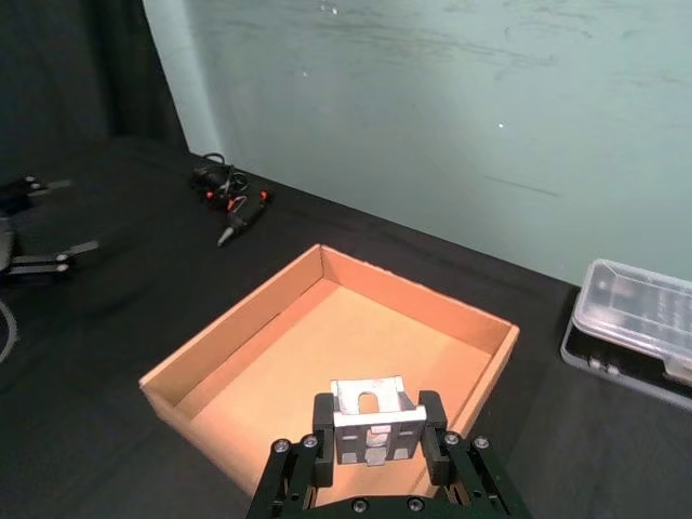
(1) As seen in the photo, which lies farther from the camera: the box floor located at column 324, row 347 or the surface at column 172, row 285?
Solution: The surface at column 172, row 285 is the more distant one.
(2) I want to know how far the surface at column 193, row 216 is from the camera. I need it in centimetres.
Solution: The depth is 54.9 centimetres.
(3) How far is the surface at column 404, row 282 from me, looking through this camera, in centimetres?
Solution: Roughly 37.6 centimetres.
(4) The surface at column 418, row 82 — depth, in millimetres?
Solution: Depth: 699 millimetres.
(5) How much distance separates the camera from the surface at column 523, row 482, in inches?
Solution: That's 10.8 inches.
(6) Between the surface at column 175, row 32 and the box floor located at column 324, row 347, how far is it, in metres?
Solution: It comes to 0.900 metres.
